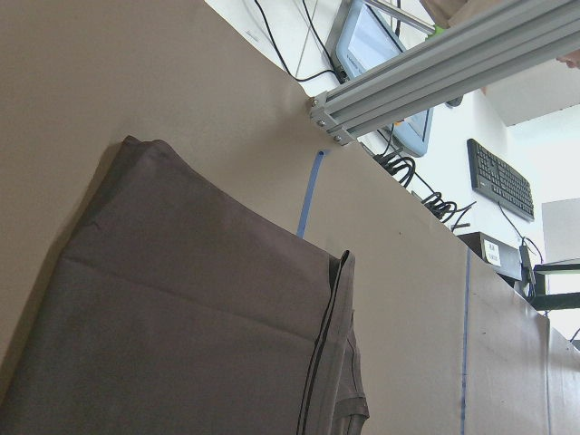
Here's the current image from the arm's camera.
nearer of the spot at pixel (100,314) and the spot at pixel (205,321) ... the spot at pixel (100,314)
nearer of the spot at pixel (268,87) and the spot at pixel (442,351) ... the spot at pixel (268,87)
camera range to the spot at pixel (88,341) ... 11.5 in
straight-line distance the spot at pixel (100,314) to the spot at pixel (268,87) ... 11.8 in
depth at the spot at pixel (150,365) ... 12.6 in
